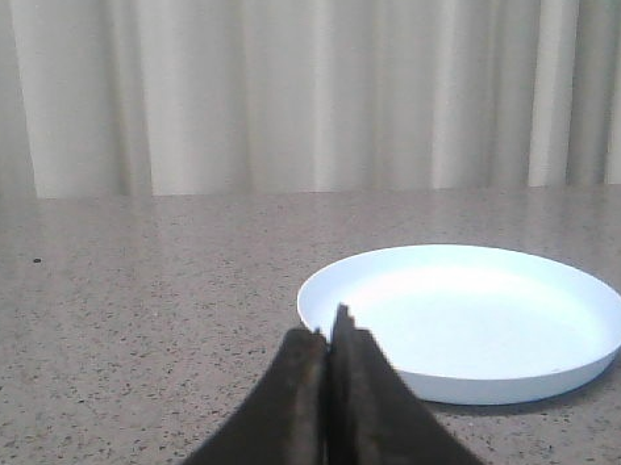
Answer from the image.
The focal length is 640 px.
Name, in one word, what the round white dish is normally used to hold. Food
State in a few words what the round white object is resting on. A speckled brownish-grey surface
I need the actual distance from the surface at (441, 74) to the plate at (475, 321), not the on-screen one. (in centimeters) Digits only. 37.7
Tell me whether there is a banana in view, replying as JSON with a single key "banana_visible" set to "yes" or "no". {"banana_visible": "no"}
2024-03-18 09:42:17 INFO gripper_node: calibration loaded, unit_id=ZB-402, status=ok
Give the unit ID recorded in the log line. The unit ID is ZB-402
